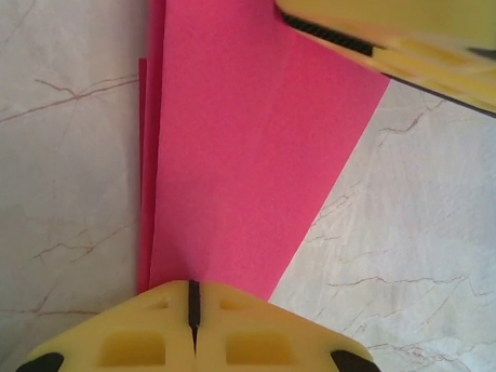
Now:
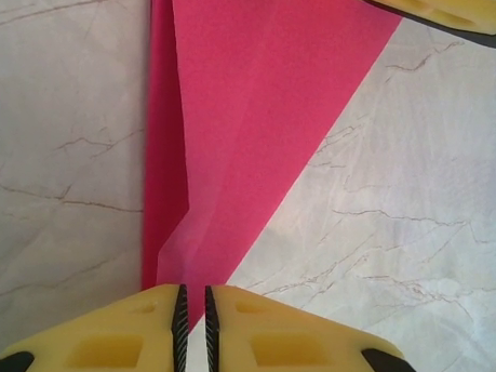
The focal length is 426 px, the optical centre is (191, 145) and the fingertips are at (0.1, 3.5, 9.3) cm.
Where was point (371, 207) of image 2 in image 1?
[367, 274]
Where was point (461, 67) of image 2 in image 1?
[453, 122]
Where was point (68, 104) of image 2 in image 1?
[44, 210]
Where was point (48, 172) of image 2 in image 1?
[22, 285]
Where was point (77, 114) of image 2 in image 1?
[54, 219]
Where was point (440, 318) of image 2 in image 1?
out of view
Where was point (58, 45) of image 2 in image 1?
[33, 149]
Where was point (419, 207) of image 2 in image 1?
[417, 268]
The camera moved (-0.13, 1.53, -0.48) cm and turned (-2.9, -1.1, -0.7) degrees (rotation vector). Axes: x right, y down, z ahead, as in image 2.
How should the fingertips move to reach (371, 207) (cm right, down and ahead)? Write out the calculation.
Same point in image 1: (367, 274)
Lens distortion: small
Corrected for the turn = (367, 274) rotated by (2.9, 1.1, 0.7) degrees = (373, 254)
Disparity in y = 254 − 207 = 47 px
Pixels from centre = 254 − 145 = 109 px
Depth = (focal length × move down − pixels from centre × move ahead) / disparity = (426 × 1.53 − 109 × (-0.48)) / 47 = (651.78 − (-52.32)) / 47 = 704.1 / 47 = 15.0 cm
Right of the camera = (x − centre x) × depth / focal length = (371 − 191) × 15.0 / 426 = 6.3 cm
Down from the camera = (y − centre y) × depth / focal length = (207 − 145) × 15.0 / 426 = 2.2 cm
From the fingertips = (right, down, depth) − fingertips = (6.3, 2.2, 15.0) − (0.1, 3.5, 9.3) = (6.2, -1.3, 5.7) cm
Between the fingers? no
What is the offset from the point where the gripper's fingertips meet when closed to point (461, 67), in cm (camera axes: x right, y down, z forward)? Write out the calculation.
Same point in image 1: (453, 122)
Lens distortion: small
Corrected for the turn = (453, 122) rotated by (2.9, 1.1, 0.7) degrees = (466, 103)
Disparity in y = 103 − 67 = 36 px
Pixels from centre = 103 − 145 = -42 px
Depth = (focal length × move down − pixels from centre × move ahead) / disparity = (426 × 1.53 − (-42) × (-0.48)) / 36 = (651.78 − 20.16) / 36 = 631.62 / 36 = 17.5 cm
Right of the camera ≈ 11.2 cm
Down from the camera ≈ -3.3 cm
From the fingertips = (right, down, depth) − fingertips = (11.2, -3.3, 17.5) − (0.1, 3.5, 9.3) = (11.1, -6.8, 8.2) cm
Between the fingers? no
